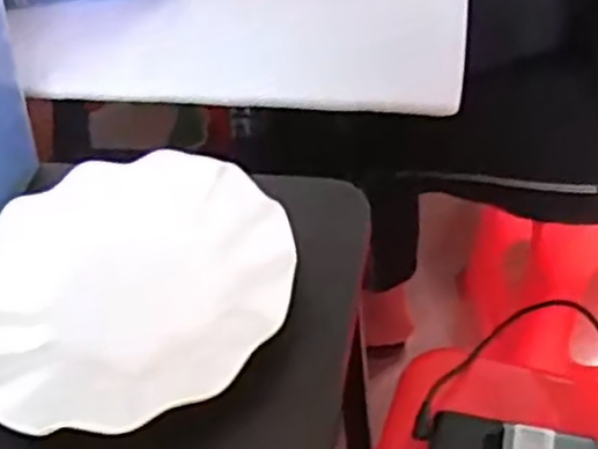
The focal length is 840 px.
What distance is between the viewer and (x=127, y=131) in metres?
1.175

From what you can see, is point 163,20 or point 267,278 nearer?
point 267,278

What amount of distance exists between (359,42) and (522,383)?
1.083 ft

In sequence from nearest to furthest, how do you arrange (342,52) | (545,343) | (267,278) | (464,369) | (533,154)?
(267,278)
(342,52)
(464,369)
(533,154)
(545,343)

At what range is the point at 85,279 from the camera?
1.591 ft

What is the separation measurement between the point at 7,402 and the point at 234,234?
15.3 centimetres

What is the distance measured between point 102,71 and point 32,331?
24.3cm

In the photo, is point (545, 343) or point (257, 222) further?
point (545, 343)

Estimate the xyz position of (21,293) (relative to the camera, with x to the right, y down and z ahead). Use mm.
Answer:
(-155, 38, 476)

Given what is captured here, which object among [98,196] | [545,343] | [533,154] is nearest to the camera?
[98,196]

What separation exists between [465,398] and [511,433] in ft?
0.251

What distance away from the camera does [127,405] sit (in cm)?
40.8

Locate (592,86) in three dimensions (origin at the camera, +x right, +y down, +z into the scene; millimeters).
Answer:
(294, -139, 823)

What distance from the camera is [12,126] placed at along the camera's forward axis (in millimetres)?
529

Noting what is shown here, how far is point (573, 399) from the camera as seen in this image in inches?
27.60

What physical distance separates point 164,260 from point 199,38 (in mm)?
232

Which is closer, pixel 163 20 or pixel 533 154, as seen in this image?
pixel 163 20

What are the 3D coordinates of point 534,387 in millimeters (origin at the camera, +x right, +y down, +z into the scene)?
(206, 142, 720)

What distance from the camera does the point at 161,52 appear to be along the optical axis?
0.644 metres

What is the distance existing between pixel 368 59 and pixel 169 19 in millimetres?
171

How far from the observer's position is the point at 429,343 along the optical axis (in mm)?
1404

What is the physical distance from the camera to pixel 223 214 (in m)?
0.503

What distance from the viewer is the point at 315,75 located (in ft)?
2.011
